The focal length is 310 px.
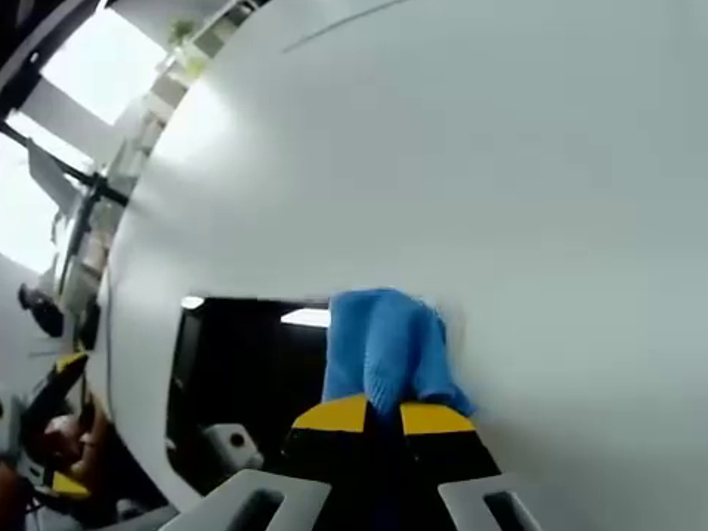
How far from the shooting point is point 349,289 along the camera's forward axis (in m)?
0.168

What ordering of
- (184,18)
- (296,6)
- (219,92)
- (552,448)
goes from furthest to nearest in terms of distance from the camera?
(184,18) > (296,6) > (219,92) > (552,448)

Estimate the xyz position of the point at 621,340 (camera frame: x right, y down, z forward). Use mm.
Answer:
(107, 32, 89)

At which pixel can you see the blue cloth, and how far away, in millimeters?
(383,348), 109 millimeters

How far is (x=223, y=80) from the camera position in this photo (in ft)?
1.640

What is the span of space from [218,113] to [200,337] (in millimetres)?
367

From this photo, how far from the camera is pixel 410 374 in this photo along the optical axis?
0.104m

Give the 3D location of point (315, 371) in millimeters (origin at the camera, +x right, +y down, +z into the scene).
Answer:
(-20, 56, 156)

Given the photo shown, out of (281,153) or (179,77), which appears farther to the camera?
(179,77)

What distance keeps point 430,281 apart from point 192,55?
4187 millimetres

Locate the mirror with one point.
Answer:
(241,376)

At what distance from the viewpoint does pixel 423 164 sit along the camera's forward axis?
0.171 metres

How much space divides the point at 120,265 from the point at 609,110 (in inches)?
26.14

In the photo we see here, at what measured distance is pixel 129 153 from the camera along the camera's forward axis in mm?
3468

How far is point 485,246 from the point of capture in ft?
0.446

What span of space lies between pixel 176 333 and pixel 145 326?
0.302 ft

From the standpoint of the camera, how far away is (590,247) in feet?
0.354

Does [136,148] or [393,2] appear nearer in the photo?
[393,2]

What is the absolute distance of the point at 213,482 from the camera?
0.167m
